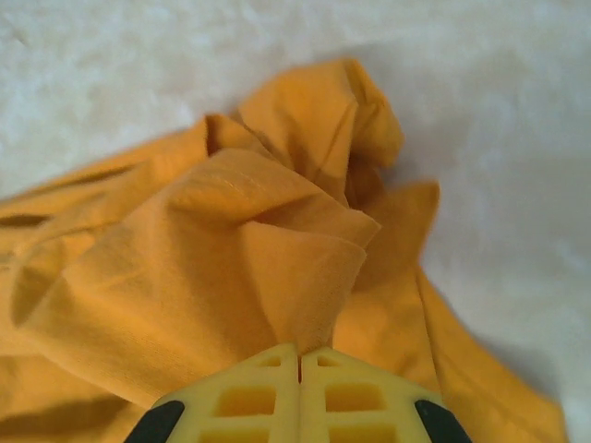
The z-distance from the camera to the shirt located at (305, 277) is 0.106 meters.
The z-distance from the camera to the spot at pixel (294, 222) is 0.143 meters.
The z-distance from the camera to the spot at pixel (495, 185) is 0.182 meters.
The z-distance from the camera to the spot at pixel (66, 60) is 0.272 meters.
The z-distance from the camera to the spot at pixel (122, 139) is 0.242 meters.
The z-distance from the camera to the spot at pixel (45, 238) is 0.200 meters.
